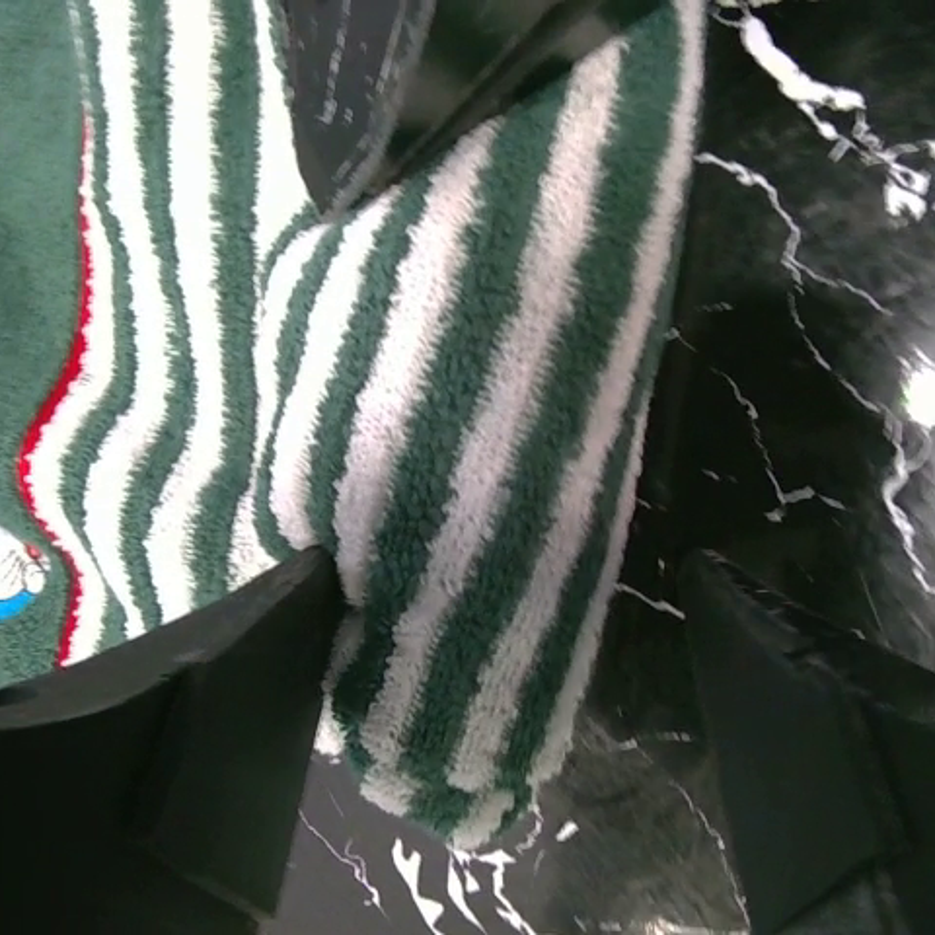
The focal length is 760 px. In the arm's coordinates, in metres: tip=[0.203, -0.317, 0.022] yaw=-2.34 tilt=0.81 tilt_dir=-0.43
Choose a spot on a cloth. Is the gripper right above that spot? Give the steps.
Cloth: at (174, 380)
Going straight down, the gripper lands at: (511, 573)
Offset right in the image ≈ -0.078 m
Offset up in the image ≈ 0.036 m
Image right, in the arm's axes = (cos(yaw), sin(yaw)) = (cos(-2.34), sin(-2.34)) = (-0.696, -0.718)
Image up, in the arm's axes = (-sin(yaw), cos(yaw)) = (0.718, -0.696)
Move = offset right * image right + offset up * image up = -0.078 * (-0.696, -0.718) + 0.036 * (0.718, -0.696) = (0.080, 0.031) m
New position = tip + move = (0.203, -0.317) + (0.080, 0.031) = (0.283, -0.286) m
Distance to move = sqrt(0.080^2 + 0.031^2) = 0.086 m
Lined up (within 0.02 m)? 0.086 >= 0.02, so no
